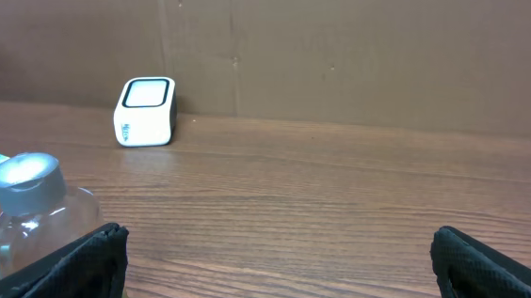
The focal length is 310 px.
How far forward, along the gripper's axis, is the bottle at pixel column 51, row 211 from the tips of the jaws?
approximately 6.9 centimetres
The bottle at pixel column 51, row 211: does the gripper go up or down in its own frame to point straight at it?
down
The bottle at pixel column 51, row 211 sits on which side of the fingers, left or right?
left
